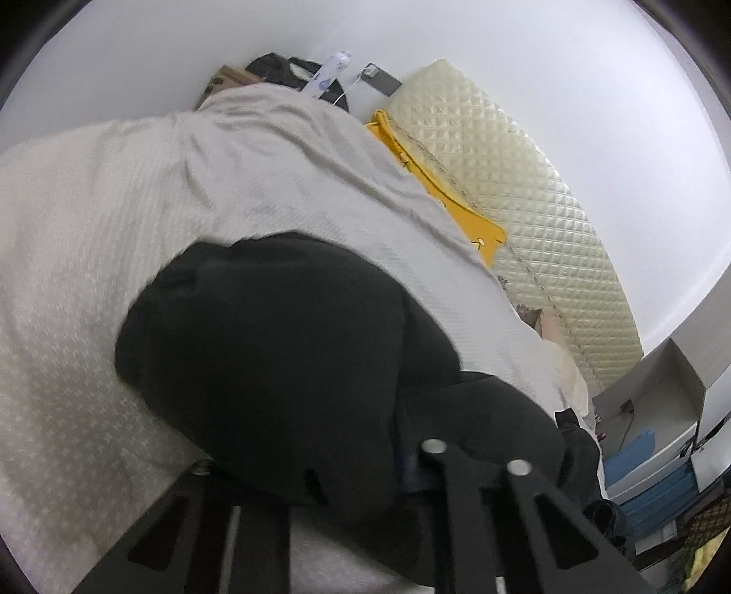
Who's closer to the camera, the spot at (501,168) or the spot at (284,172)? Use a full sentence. When the spot at (501,168) and the spot at (284,172) are compared by distance to the camera, the closer is the spot at (284,172).
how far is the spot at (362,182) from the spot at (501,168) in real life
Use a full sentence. The distance from the spot at (501,168) to the spot at (362,182) is 69.0 cm.
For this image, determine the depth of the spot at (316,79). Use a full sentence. The camera sees the spot at (316,79) at a depth of 57.0 cm.
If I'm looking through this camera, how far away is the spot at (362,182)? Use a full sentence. From the viewpoint of this photo, the spot at (362,182) is 43.8 cm away.
